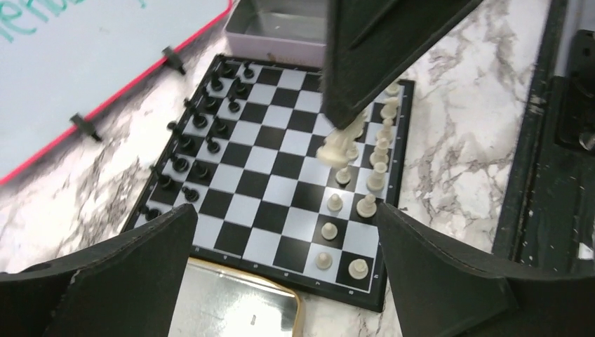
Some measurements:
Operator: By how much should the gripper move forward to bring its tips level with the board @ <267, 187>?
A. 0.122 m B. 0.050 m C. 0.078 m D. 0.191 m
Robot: A
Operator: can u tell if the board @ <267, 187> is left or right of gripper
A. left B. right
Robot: A
